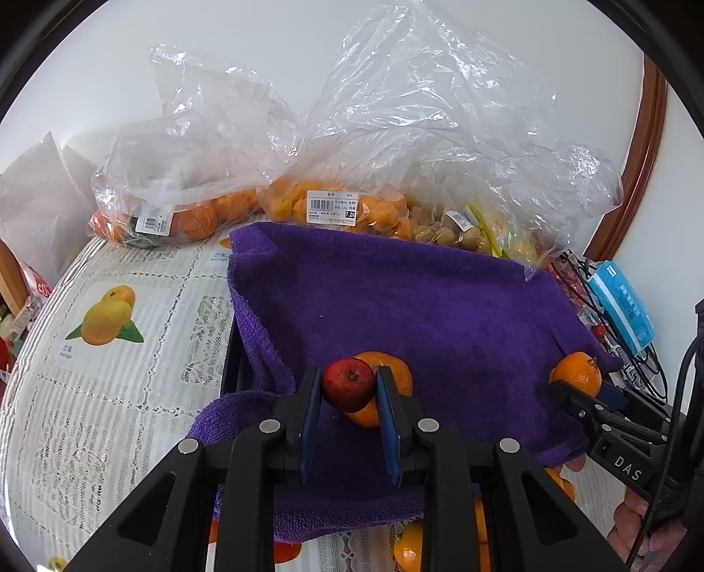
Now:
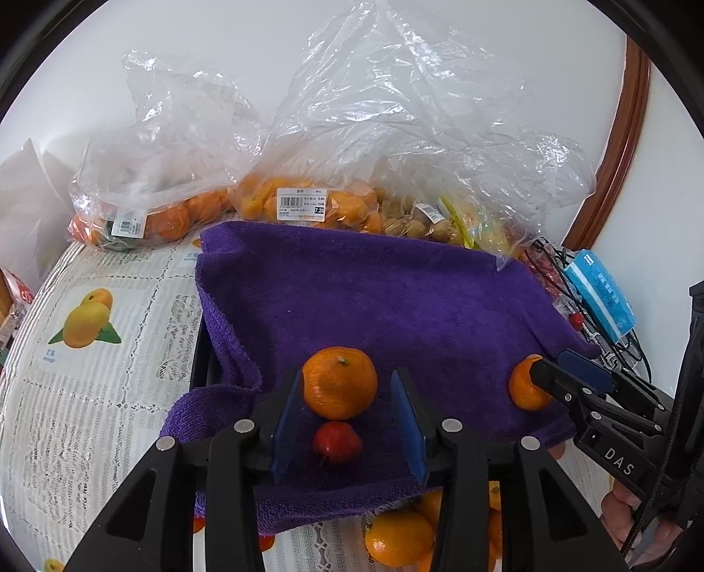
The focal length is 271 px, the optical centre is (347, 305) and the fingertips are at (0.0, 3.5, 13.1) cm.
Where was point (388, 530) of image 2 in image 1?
[419, 539]
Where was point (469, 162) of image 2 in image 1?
[500, 171]
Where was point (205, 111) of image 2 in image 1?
[235, 111]
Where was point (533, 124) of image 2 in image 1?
[563, 135]
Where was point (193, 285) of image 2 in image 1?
[222, 286]
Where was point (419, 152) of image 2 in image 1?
[452, 159]
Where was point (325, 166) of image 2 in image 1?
[358, 171]
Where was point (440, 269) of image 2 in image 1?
[470, 278]
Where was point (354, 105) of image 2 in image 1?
[395, 109]
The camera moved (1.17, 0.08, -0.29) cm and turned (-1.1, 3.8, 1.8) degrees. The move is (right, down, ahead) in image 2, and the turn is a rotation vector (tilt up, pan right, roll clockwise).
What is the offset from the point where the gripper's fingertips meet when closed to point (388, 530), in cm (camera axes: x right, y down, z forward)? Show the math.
Same point in image 1: (419, 539)
Lens distortion: too large to triangulate
Depth ≈ 9.3 cm
Right of the camera ≈ 1.9 cm
Down from the camera ≈ 10.5 cm
Offset = (right, down, depth) - fingertips = (1.9, 10.5, 9.3) - (0.0, 3.5, 13.1) = (1.9, 7.0, -3.8) cm
Is that point where the fingertips would close? no
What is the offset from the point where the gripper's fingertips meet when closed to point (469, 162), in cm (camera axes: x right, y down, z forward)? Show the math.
Same point in image 1: (500, 171)
Lens distortion: too large to triangulate
Depth ≈ 21.5 cm
Right of the camera ≈ 11.7 cm
Down from the camera ≈ -13.7 cm
Offset = (right, down, depth) - fingertips = (11.7, -13.7, 21.5) - (0.0, 3.5, 13.1) = (11.7, -17.2, 8.4) cm
Is that point where the fingertips would close? no
